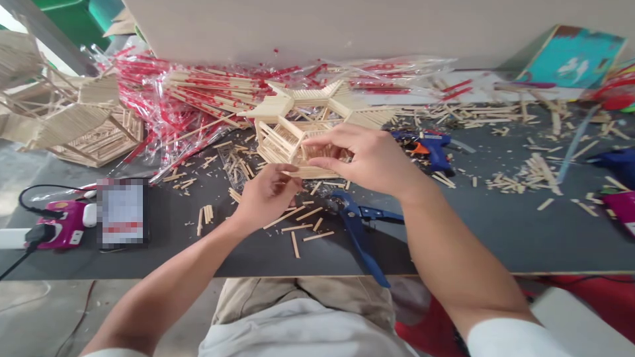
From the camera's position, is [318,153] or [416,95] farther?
[416,95]

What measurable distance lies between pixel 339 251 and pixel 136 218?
340 mm

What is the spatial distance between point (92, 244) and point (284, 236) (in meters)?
0.32

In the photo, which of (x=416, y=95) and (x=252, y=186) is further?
(x=416, y=95)

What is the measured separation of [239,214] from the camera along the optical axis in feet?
0.87

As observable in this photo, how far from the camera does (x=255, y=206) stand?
0.26 m

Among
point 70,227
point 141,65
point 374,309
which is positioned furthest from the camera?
point 141,65

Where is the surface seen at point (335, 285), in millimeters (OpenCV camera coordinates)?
(32, 260, 381)

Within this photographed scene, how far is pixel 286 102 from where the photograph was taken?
343 mm

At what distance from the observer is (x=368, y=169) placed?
0.833 feet

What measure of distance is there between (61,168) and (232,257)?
423 mm

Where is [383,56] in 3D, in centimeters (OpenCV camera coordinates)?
(13.5, -34.9, 52.9)

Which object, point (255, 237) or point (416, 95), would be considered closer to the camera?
point (255, 237)

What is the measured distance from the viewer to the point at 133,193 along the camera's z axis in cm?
28.2

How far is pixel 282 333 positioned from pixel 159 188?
0.38 meters

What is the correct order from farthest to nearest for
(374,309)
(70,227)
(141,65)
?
(141,65), (374,309), (70,227)

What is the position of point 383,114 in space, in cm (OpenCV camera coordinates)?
(9.5, -12.8, 36.4)

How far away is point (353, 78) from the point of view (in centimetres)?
54.2

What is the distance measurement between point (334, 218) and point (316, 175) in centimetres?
10.7

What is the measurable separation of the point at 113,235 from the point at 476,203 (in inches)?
24.93

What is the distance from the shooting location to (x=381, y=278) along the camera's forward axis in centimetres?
31.8

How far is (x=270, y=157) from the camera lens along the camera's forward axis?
1.307 ft

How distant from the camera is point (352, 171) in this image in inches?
10.36
